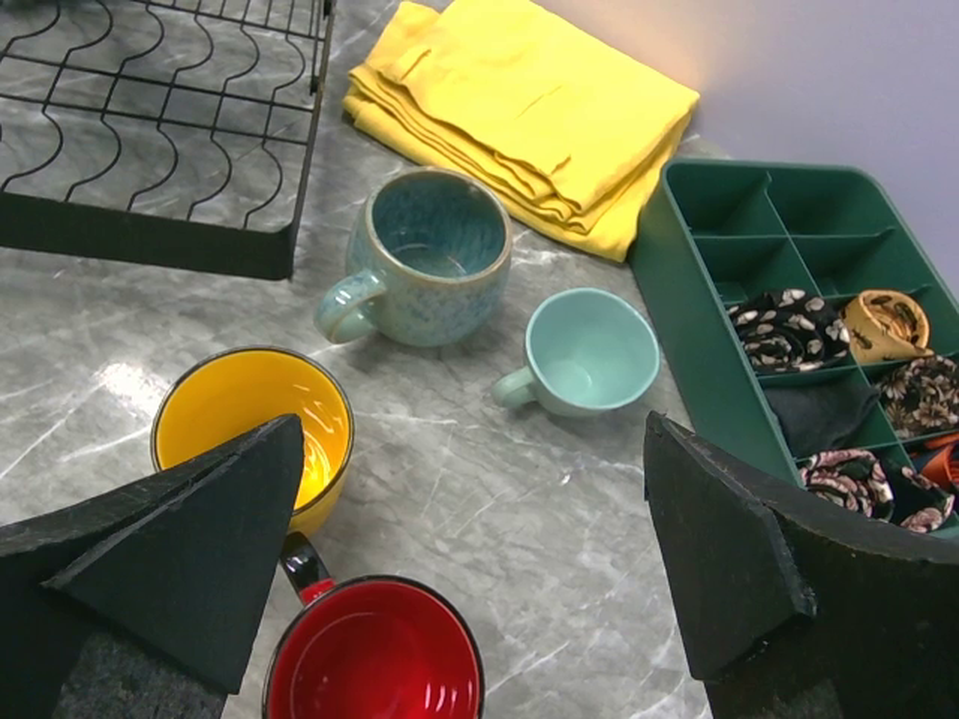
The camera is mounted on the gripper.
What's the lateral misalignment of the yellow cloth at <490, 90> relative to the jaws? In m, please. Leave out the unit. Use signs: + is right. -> 0.002
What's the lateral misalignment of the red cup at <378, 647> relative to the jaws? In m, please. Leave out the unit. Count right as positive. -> -0.055
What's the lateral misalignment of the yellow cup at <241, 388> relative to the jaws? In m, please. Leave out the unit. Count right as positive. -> -0.123
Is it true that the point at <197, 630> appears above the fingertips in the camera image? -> no
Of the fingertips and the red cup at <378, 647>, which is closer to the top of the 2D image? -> the fingertips
